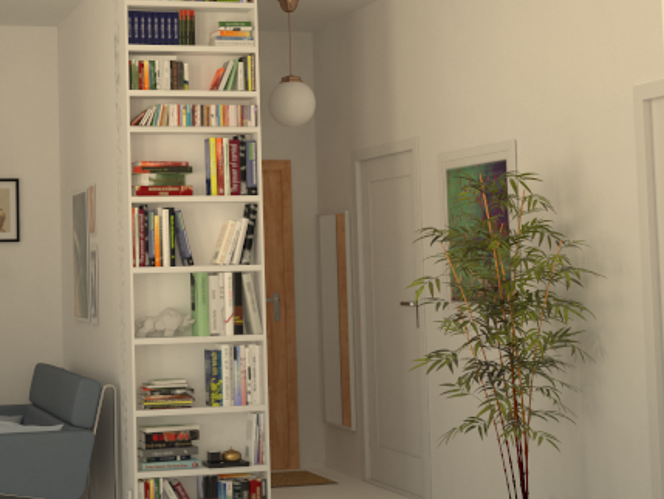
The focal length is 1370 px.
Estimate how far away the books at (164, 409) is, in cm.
697.5
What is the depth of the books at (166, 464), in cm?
698.6
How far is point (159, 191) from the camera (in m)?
7.041
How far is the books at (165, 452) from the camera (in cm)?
697.2
